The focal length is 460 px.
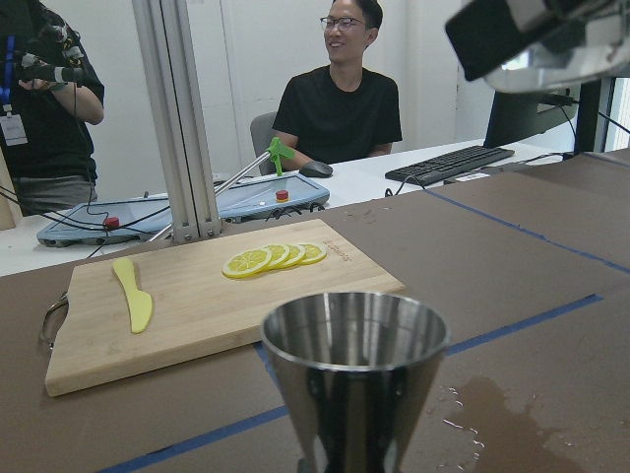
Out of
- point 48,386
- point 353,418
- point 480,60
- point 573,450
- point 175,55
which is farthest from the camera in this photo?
point 175,55

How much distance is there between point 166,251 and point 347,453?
0.519m

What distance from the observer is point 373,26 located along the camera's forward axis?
1.650 m

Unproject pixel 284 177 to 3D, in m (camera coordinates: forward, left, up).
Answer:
(1.238, 0.083, 0.165)

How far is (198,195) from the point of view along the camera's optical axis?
632mm

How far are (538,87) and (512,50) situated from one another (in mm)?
27

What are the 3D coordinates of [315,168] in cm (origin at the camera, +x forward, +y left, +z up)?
(135.4, 0.0, 20.7)

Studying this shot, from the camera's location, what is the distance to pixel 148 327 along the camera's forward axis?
0.422 metres

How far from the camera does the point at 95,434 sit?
0.328 m

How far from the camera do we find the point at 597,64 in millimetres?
146

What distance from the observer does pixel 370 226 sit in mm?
673

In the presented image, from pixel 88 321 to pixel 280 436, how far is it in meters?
0.236

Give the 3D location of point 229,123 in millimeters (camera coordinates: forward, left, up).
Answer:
(2518, 472, 634)

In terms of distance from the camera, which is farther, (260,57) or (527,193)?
(260,57)

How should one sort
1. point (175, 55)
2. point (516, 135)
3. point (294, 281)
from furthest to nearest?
point (516, 135) → point (175, 55) → point (294, 281)

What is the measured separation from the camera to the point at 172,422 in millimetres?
334

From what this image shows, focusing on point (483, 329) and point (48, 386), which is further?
point (483, 329)

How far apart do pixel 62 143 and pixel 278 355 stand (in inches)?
61.25

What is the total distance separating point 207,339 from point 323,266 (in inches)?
6.54

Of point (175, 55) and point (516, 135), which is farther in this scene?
point (516, 135)

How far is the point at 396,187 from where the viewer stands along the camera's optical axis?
47.35 inches

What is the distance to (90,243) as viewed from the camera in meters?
0.953

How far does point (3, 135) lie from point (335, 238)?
1216 mm
